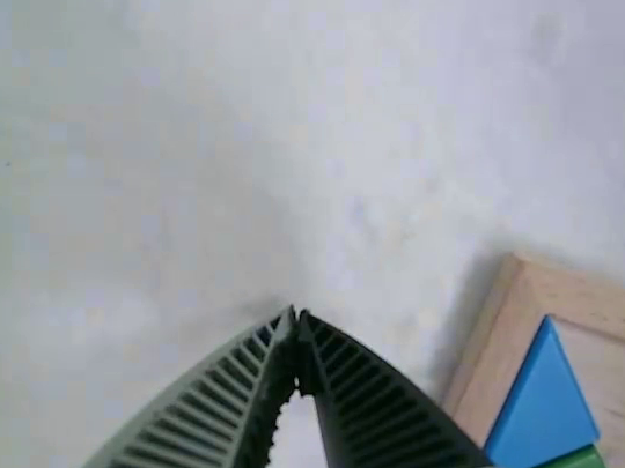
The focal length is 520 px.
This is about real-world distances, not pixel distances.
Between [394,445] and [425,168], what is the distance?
5.8 centimetres

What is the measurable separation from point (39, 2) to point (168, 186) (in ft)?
0.14

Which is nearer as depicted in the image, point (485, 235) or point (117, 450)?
point (117, 450)

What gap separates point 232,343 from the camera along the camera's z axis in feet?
0.35

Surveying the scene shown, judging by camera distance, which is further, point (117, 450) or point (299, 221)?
point (299, 221)

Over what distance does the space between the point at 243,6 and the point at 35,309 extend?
0.273ft

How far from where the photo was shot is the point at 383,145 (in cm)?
11.3

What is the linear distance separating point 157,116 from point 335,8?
1.70 inches

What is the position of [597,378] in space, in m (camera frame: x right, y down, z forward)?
(0.068, 0.035, 0.124)

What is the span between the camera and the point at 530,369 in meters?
0.12

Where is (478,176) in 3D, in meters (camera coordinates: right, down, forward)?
(0.036, -0.013, 0.114)

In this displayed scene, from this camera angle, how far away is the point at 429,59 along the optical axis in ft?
0.35

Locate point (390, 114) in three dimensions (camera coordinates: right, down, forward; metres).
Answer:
(0.017, -0.025, 0.111)

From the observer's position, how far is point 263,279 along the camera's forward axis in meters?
0.12

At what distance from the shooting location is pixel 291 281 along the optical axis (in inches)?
4.77

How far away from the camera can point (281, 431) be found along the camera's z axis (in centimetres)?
13.0

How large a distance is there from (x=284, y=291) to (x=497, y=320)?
0.05 m

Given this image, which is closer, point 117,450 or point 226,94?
point 117,450

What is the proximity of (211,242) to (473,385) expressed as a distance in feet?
0.23

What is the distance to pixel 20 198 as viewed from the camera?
118 mm

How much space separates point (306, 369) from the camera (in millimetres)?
109
